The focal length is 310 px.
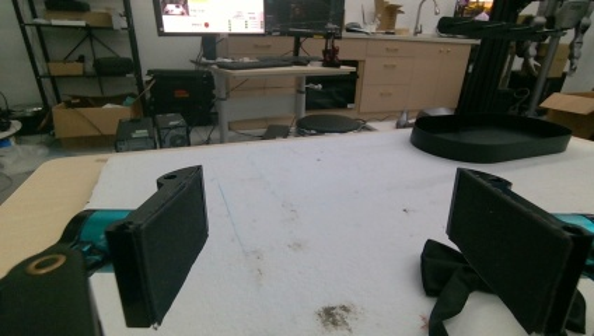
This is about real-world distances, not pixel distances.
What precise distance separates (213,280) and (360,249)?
0.118 m

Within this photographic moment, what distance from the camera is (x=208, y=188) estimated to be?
341 millimetres

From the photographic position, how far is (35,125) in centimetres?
227.7

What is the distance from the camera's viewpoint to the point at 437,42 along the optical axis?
3.079 meters

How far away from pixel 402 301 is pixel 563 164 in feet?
1.382

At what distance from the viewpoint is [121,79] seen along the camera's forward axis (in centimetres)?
256.5

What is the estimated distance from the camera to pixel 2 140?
2022mm

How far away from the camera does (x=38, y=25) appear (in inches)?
86.76

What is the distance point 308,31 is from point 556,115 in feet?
5.410

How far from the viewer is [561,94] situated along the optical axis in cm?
192.6

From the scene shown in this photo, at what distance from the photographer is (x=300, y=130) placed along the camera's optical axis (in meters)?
1.417

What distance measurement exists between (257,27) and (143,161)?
5.149 ft

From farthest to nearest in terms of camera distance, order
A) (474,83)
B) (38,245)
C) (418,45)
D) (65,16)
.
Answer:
1. (418,45)
2. (65,16)
3. (474,83)
4. (38,245)

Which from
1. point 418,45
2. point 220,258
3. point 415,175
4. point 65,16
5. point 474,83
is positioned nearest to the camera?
point 220,258

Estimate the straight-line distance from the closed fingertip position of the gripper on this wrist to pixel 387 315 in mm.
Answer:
126

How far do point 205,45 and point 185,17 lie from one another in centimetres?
21.2

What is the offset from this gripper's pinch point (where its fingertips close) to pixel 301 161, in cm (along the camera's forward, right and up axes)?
(30.9, -0.3, 1.6)

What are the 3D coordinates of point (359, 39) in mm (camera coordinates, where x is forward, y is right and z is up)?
(2782, 568, 1175)

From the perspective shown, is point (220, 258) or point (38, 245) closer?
point (220, 258)

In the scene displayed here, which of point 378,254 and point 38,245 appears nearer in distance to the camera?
point 378,254

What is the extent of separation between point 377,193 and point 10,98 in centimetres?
314.7

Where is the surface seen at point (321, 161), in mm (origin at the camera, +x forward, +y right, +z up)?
(425, 34, 9)

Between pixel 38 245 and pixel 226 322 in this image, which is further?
pixel 38 245

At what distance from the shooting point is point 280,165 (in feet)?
1.332

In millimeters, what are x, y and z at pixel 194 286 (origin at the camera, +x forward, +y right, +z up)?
(209, -71, -82)

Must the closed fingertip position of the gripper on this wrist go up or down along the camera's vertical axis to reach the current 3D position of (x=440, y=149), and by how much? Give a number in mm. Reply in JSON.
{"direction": "up", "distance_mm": 36}

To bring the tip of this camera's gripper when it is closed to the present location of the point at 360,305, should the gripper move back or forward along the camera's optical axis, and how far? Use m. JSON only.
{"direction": "forward", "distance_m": 0.085}
